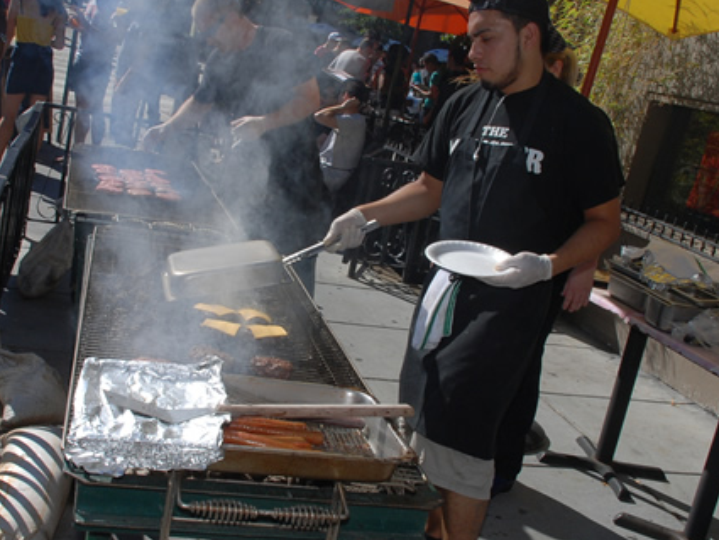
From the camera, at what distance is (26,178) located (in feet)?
19.8

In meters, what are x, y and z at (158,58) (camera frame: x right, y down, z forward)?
(-2.68, -2.81, 10.18)

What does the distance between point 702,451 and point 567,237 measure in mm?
2999

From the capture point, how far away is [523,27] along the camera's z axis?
300 centimetres

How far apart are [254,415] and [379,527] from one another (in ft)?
1.75

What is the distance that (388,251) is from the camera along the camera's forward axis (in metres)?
8.42

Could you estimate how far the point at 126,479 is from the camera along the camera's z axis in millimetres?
2221

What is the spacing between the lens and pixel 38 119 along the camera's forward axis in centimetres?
618

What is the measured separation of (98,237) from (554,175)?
2.67m

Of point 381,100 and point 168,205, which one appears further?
point 381,100

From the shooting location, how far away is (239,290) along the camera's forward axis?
3736mm

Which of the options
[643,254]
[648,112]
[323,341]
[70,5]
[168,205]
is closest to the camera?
[323,341]

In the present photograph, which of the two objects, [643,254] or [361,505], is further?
[643,254]

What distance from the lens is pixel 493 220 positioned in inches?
122

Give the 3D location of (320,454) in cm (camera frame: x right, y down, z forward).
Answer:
(-12, 55, 231)

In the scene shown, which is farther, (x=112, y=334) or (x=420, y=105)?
(x=420, y=105)

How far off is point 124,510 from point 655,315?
9.73 ft

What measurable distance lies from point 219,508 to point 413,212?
1.75 metres

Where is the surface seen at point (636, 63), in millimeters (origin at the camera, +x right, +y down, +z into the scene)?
(2496, -1861, 7179)

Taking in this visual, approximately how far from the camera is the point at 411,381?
3.15 meters

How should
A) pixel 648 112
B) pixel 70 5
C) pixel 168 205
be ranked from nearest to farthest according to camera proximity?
1. pixel 168 205
2. pixel 648 112
3. pixel 70 5

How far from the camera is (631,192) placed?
733cm

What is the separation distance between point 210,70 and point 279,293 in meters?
1.78
